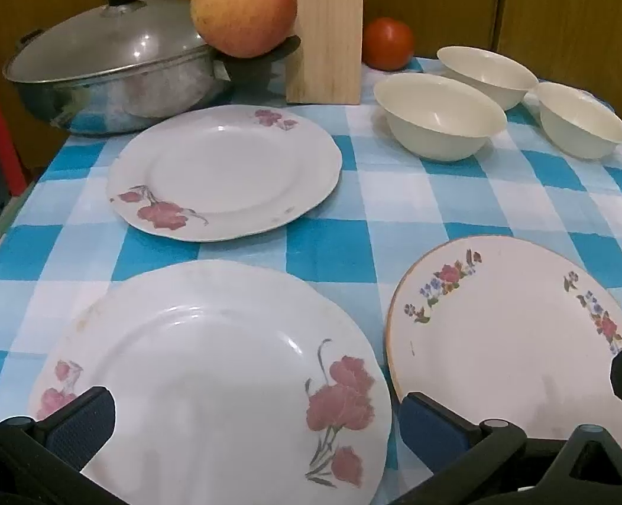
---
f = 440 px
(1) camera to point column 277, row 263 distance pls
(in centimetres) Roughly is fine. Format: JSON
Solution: {"result_cm": 27}
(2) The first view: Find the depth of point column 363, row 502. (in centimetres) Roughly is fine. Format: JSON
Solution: {"result_cm": 16}
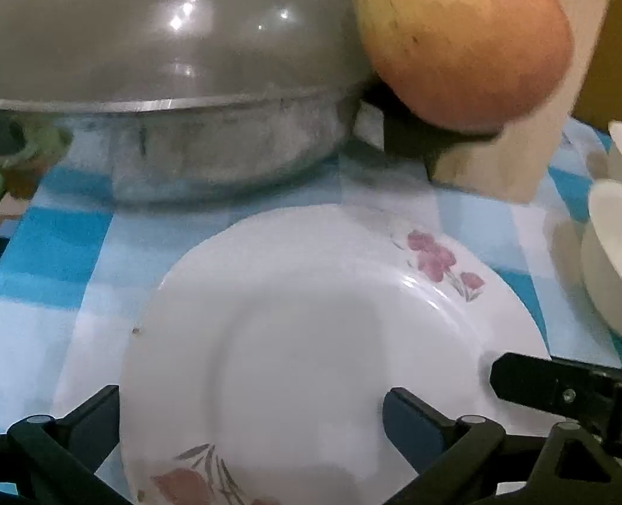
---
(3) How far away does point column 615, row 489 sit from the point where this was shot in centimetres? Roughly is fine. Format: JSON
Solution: {"result_cm": 6}
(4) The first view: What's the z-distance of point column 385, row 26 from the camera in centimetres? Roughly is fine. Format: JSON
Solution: {"result_cm": 46}
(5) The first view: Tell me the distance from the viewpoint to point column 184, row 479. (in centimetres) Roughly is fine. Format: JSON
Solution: {"result_cm": 17}
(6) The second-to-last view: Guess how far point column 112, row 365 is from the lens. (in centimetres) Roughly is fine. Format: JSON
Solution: {"result_cm": 20}
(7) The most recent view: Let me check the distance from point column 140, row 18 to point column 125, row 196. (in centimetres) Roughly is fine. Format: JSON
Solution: {"result_cm": 12}
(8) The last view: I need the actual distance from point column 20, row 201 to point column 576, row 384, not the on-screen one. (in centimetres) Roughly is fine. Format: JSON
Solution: {"result_cm": 69}
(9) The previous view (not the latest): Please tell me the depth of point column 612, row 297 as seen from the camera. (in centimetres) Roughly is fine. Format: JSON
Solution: {"result_cm": 25}
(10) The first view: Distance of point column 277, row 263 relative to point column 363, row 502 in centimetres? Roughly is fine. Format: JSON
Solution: {"result_cm": 15}
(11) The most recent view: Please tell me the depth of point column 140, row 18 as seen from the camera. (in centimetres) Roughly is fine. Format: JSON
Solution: {"result_cm": 22}
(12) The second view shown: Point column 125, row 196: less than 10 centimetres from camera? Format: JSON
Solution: {"result": false}
